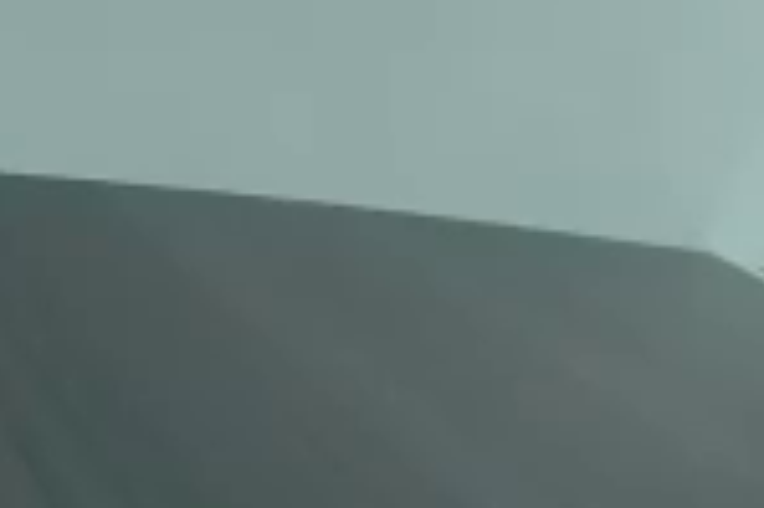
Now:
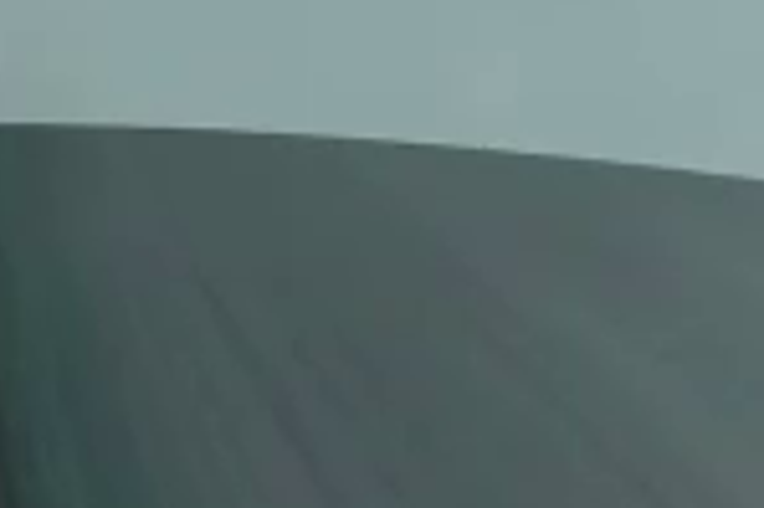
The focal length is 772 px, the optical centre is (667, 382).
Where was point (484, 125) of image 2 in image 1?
[253, 174]
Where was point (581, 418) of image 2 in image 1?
[322, 439]
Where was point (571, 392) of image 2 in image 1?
[314, 416]
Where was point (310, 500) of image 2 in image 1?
out of view
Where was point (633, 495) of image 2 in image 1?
[367, 506]
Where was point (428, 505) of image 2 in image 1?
out of view
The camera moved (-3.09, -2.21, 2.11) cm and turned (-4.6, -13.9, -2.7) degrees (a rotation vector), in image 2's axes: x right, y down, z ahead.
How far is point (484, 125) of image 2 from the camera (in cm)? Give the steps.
Match in image 1: (253, 174)
Lens distortion: too large to triangulate
Estimated depth ≈ 58.7 cm
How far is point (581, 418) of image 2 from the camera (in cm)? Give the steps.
Match in image 1: (322, 439)
Lens distortion: too large to triangulate
Estimated depth ≈ 31.4 cm
